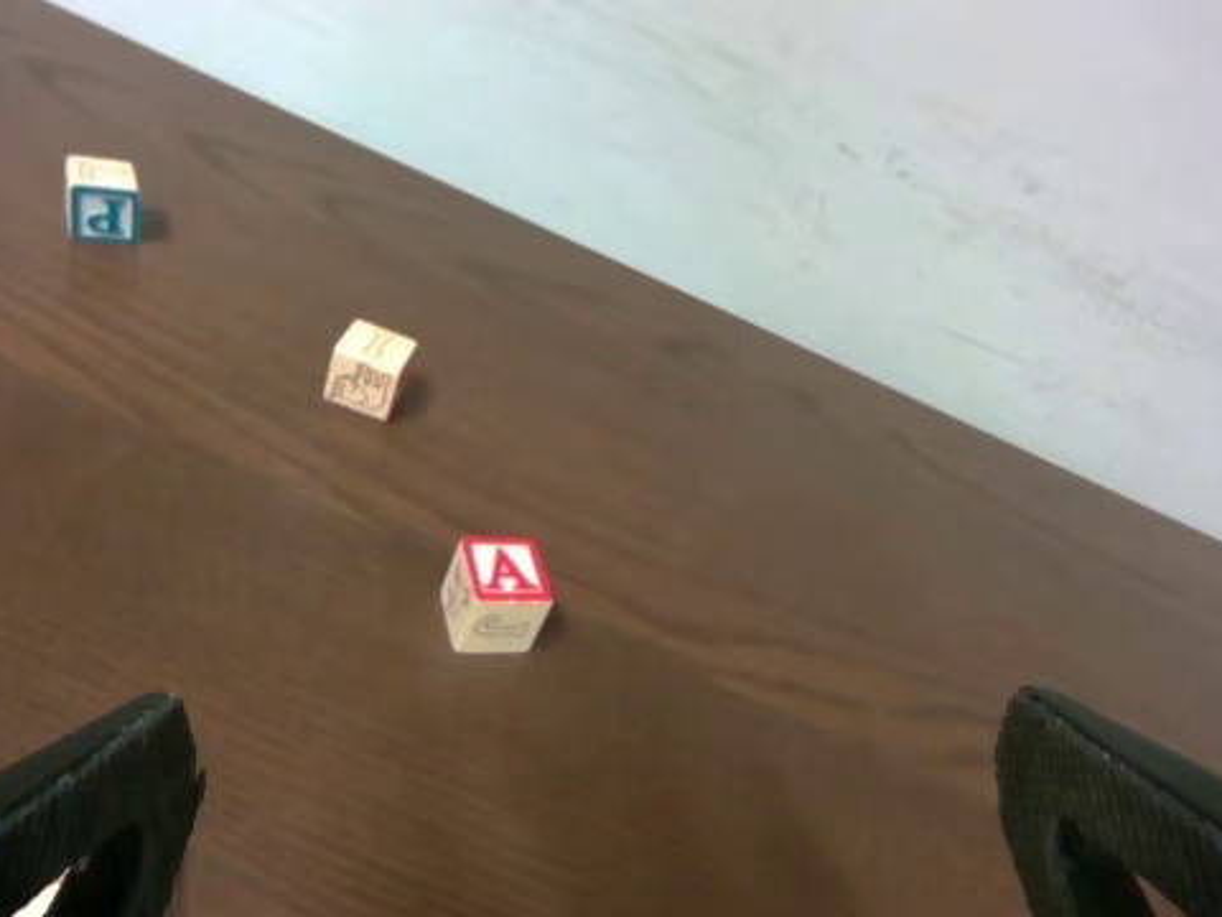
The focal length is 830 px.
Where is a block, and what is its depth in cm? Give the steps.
Location: (497, 594)
Edges: (441, 594), (553, 594)
Size in pixels = 553 - 441 = 112 px
Actual size ~ 4.2 cm
Depth = focal length * actual size / size in pixels = 830 * 4.2 / 112 = 31.1 cm
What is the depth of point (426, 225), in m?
0.543
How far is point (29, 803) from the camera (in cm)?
7.2
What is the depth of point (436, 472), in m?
0.366
